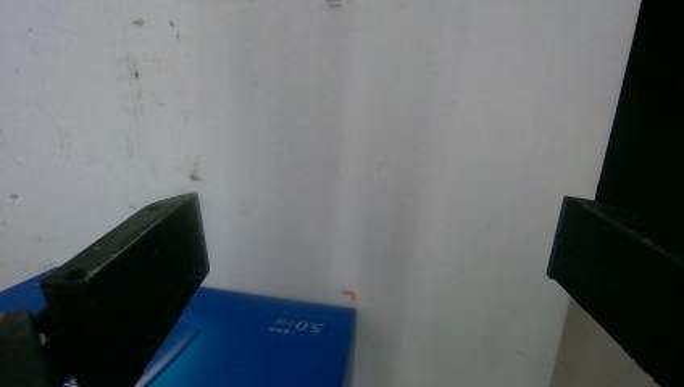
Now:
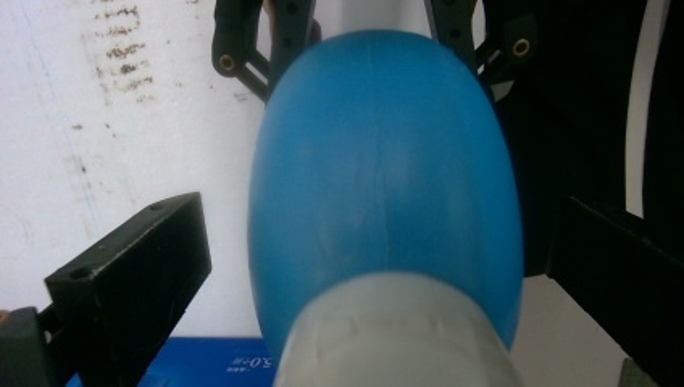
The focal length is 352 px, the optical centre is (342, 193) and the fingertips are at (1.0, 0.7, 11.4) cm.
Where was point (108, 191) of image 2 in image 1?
[160, 103]
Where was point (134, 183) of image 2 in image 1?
[191, 97]
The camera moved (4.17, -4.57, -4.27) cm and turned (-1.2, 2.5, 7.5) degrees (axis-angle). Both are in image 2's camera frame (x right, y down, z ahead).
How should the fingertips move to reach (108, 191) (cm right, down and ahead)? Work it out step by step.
In image 1: (160, 103)
Lens distortion: small
With the camera's turn undone = (160, 103) rotated by (1.2, -2.5, -7.5) degrees = (128, 119)
Shift in y = 119 − 191 = -72 px
Pixels from centre = 119 − 193 = -74 px
Depth = (focal length × move down − pixels from centre × move ahead) / shift = (352 × (-4.57) − (-74) × (-4.27)) / (-72) = (-1608.64 − 315.98) / (-72) = -1924.62 / (-72) = 26.7 cm
Right of the camera ≈ -17.9 cm
Down from the camera ≈ -0.2 cm
Offset = (right, down, depth) − fingertips = (-17.9, -0.2, 26.7) − (1.0, 0.7, 11.4) = (-18.9, -0.9, 15.3) cm
Between the fingers? no
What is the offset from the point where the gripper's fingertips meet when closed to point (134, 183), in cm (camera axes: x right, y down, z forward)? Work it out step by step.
In image 1: (191, 97)
Lens distortion: small
With the camera's turn undone = (191, 97) rotated by (1.2, -2.5, -7.5) degrees = (159, 109)
Shift in y = 109 − 183 = -74 px
Pixels from centre = 109 − 193 = -84 px
Depth = (focal length × move down − pixels from centre × move ahead) / shift = (352 × (-4.57) − (-84) × (-4.27)) / (-74) = (-1608.64 − 358.68) / (-74) = -1967.32 / (-74) = 26.6 cm
Right of the camera ≈ -15.9 cm
Down from the camera ≈ -0.8 cm
Offset = (right, down, depth) − fingertips = (-15.9, -0.8, 26.6) − (1.0, 0.7, 11.4) = (-16.9, -1.5, 15.2) cm
Between the fingers? no
